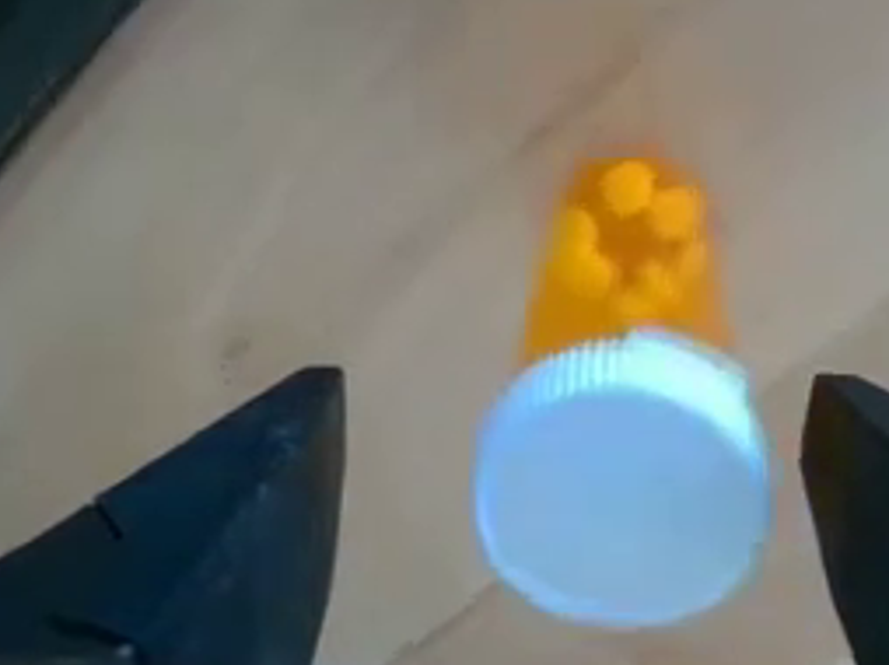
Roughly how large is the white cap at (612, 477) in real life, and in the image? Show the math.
True span ≈ 2.5 cm
Endpoints: (477, 477), (768, 477)
Span in the image = 768 - 477 = 291 px
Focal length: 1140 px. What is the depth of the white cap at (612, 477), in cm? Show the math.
Distance from the camera = focal length × true span / span in the image = 1140 × 2.5 / 291 = 9.8 cm
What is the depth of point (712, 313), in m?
0.159
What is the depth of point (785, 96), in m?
0.153
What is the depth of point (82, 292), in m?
0.179
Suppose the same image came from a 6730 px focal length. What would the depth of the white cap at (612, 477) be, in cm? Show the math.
Distance from the camera = focal length × true span / span in the image = 6730 × 2.5 / 291 = 57.8 cm
